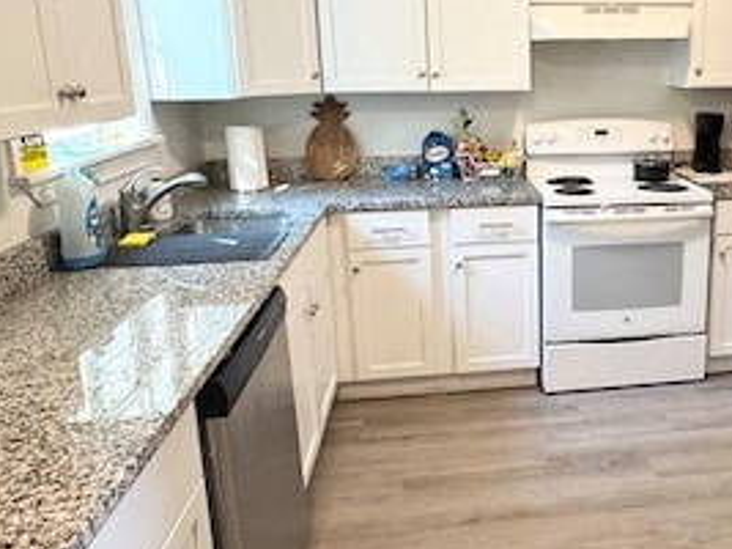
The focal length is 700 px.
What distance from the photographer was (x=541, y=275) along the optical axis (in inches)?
115

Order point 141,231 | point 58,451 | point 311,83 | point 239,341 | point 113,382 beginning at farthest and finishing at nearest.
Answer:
1. point 311,83
2. point 141,231
3. point 239,341
4. point 113,382
5. point 58,451

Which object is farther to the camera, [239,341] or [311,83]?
[311,83]

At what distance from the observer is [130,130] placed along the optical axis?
2.95m

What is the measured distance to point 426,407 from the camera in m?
3.11

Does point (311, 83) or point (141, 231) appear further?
point (311, 83)

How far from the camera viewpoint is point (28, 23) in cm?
163

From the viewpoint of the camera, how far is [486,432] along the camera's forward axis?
2.84 metres

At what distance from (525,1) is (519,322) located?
4.63 feet

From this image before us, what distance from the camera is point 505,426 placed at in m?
2.86

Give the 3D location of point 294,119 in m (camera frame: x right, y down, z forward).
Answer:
(-0.29, -0.75, 3.47)

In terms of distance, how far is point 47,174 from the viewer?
7.57 feet

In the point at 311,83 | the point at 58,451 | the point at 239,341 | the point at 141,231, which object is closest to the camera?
the point at 58,451

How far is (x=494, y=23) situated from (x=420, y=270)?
3.71 feet

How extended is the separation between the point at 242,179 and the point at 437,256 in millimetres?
915

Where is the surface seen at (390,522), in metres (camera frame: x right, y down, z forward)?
(0.11, 0.79, 2.40)

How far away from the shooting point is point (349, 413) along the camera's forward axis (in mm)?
3147

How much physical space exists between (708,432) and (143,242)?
215cm

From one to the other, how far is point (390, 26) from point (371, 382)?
1.55 meters

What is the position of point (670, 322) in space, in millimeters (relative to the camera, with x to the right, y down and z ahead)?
(1338, 217, 2884)

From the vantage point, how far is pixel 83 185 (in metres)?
2.24

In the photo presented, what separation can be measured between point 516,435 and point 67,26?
2.01m

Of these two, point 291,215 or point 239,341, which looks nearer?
point 239,341
